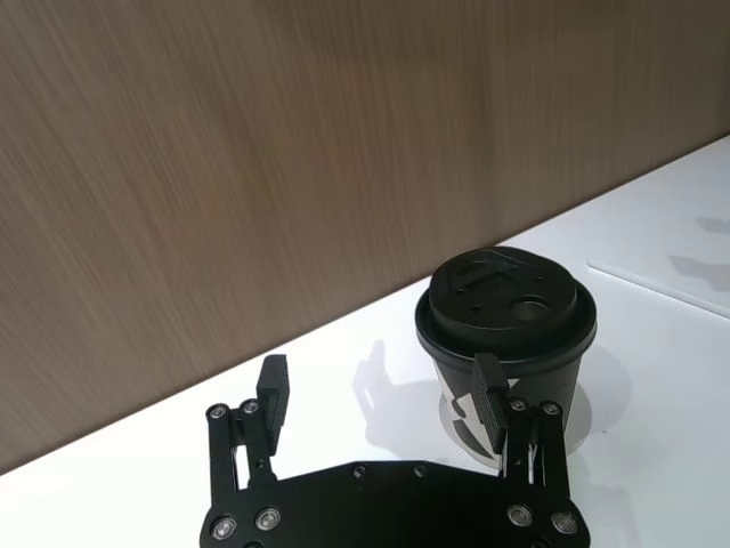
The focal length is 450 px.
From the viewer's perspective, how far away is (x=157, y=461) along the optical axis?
12.51 inches

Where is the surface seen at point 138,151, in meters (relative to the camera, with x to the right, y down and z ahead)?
(-0.151, -0.084, 0.299)

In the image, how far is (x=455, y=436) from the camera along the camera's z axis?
0.28m

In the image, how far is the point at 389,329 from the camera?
1.281 feet

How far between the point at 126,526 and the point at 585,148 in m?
0.54

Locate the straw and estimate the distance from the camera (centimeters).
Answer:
(655, 288), 36.5 centimeters

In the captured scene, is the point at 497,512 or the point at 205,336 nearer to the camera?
the point at 497,512

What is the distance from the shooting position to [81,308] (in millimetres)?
319

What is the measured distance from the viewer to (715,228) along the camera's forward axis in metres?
0.43

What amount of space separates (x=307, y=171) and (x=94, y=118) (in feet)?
0.49

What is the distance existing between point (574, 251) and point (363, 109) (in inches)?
9.58

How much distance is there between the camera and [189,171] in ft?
1.04

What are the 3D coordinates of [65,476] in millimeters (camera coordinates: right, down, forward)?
(-215, 144, 320)

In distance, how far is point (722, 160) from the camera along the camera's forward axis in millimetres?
565

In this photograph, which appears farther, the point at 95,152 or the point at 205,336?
the point at 205,336

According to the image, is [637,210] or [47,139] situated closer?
[47,139]

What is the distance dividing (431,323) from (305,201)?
0.19 m

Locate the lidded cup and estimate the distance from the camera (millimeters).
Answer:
(504, 332), 197 millimeters

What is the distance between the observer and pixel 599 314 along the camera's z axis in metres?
0.35
